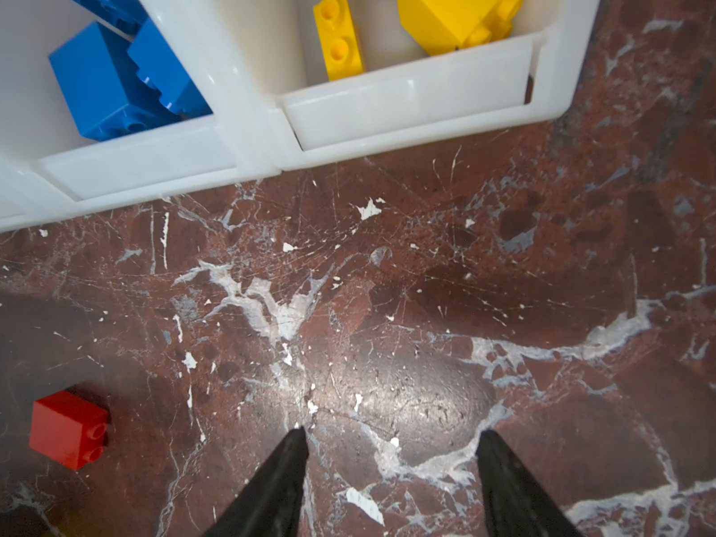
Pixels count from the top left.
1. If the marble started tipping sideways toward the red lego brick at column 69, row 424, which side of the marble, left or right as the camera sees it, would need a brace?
Left
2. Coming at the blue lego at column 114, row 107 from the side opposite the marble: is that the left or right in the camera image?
Left
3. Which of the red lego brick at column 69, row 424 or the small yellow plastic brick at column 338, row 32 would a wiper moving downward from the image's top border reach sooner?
The small yellow plastic brick
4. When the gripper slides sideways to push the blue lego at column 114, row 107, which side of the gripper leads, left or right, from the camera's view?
Left
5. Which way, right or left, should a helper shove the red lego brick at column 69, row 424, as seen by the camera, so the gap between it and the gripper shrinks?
Right
